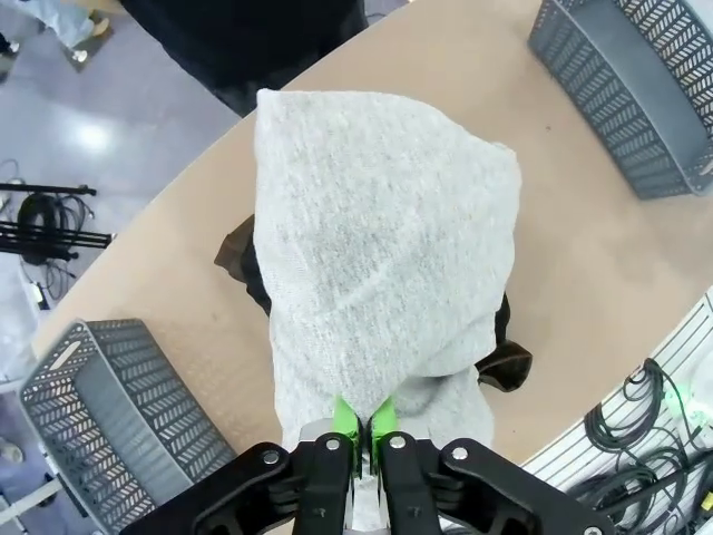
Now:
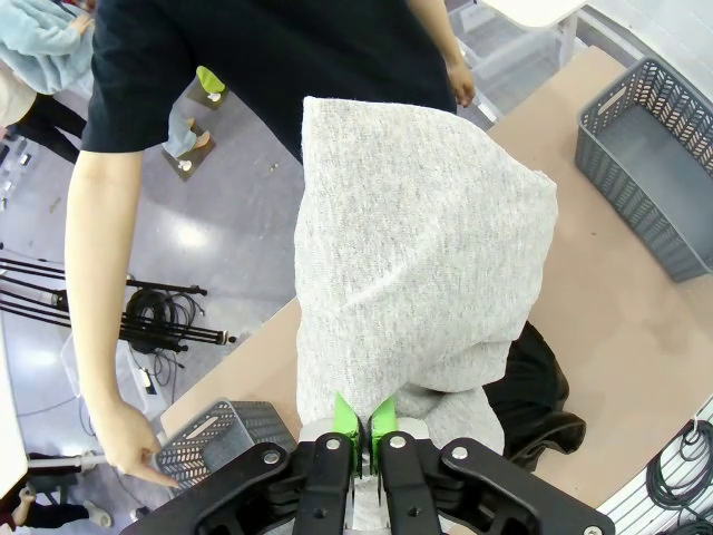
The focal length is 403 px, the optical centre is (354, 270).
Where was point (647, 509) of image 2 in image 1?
[584, 450]
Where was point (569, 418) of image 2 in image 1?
[512, 349]
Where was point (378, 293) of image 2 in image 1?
moved
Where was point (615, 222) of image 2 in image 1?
[574, 117]
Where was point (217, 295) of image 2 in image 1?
[107, 195]
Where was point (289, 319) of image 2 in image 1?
[161, 213]
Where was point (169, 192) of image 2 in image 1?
[63, 85]
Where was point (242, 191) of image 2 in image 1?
[137, 79]
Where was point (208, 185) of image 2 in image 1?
[103, 75]
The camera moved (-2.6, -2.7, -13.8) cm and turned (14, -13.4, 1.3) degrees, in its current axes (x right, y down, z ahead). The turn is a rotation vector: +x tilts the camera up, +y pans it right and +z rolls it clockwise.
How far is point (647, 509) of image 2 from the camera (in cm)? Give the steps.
In image 1: (584, 450)
Lens distortion: too large to triangulate
Depth by eye ≈ 52.6 cm
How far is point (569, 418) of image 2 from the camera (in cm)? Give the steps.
In image 1: (512, 349)
Lens distortion: too large to triangulate
Depth by eye ≈ 47.5 cm
